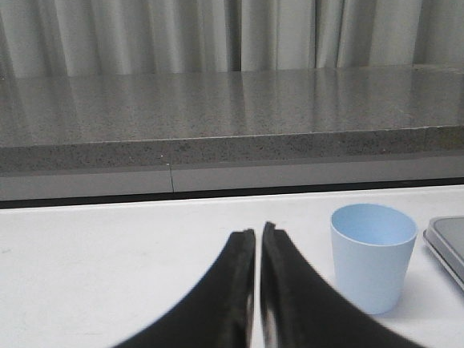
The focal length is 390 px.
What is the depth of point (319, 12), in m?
1.117
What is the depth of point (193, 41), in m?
1.131
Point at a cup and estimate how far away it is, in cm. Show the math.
Position in the image: (373, 256)
Opposite edges: (332, 248), (407, 267)
Apparent size = √((407 - 332)² + (267 - 248)²) = 77 px
Physical size ≈ 6.5 cm
Distance from the camera = focal length × physical size / apparent size = 390 × 6.5 / 77 = 32.9 cm
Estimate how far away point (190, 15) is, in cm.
110.0
